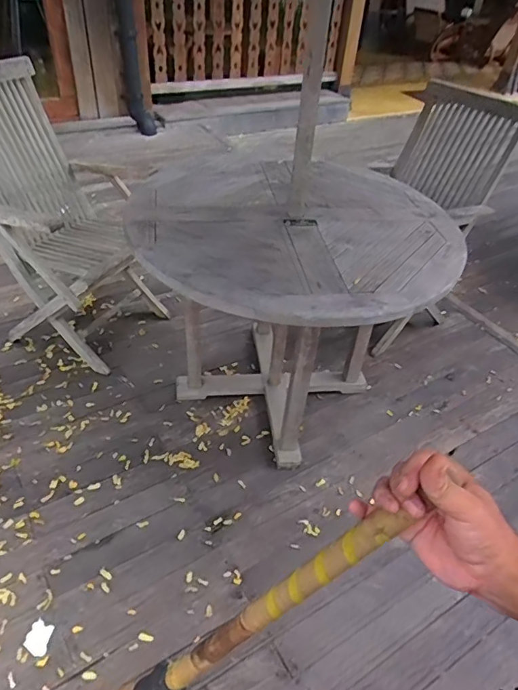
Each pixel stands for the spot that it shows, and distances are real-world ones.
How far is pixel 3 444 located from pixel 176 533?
67.7 cm

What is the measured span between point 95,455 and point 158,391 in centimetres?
34.1

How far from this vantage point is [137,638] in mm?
1241

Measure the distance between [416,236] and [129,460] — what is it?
1.174 m

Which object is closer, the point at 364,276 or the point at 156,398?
the point at 364,276

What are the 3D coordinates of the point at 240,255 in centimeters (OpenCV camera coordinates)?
(-4.7, -22.4, 121.3)

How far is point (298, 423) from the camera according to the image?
178.1cm

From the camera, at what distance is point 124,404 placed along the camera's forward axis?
180.9cm

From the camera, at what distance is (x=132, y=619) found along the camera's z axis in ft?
4.196

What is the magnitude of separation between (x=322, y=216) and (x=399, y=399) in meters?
0.904

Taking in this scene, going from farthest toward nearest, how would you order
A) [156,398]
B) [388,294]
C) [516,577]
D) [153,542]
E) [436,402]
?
[436,402] → [156,398] → [153,542] → [388,294] → [516,577]

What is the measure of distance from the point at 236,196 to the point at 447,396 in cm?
126.4

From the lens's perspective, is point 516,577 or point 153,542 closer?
point 516,577

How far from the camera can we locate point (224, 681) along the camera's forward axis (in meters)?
1.191

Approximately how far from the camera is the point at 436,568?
0.431 metres

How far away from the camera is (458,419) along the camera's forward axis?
198.8 cm

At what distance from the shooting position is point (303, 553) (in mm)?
1493

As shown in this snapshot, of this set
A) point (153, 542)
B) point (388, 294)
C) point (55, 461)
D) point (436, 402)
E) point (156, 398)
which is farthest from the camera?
point (436, 402)

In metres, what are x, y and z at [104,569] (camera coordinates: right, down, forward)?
(-0.437, 0.634, 1.372)

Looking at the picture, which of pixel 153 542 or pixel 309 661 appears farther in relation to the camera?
pixel 153 542

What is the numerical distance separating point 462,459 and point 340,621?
31.83 inches

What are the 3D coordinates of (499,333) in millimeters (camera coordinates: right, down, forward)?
(1312, -61, 2655)

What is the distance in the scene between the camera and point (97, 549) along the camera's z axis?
55.95 inches
